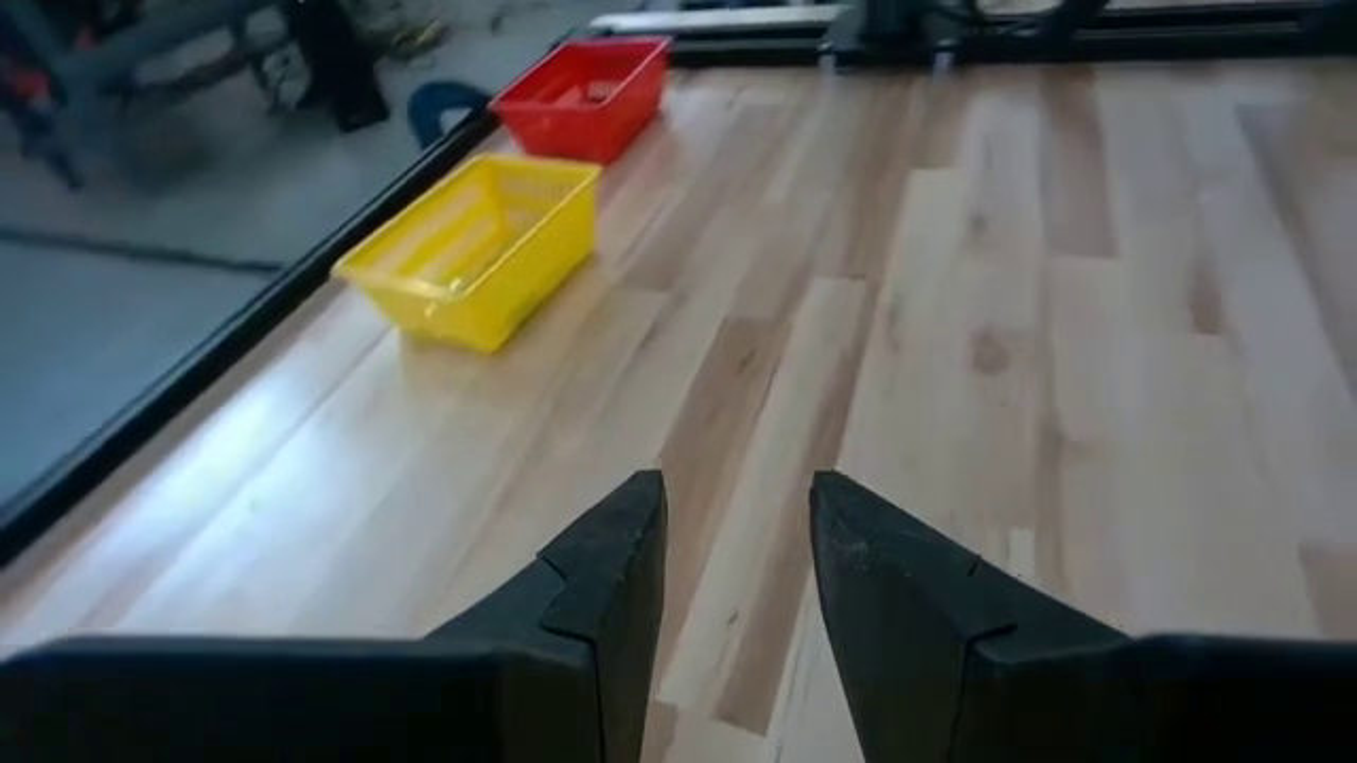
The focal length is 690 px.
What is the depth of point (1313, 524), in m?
0.277
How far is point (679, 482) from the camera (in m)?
0.340
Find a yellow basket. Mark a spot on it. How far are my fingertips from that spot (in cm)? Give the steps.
Where the fingertips would meet: pixel (746, 507), depth ≈ 11.0 cm
Yellow basket: pixel (473, 225), depth ≈ 51.4 cm
Forward = object depth − fingertip depth = 51.4 − 11.0 = 40.4 cm
Right of the fingertips ≈ -16.7 cm
Down from the fingertips ≈ -14.0 cm
Total distance = √(forward² + right² + down²) = √(40.4² + (-16.7)² + (-14.0)²) = 45.9 cm
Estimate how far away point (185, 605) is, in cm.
33.0
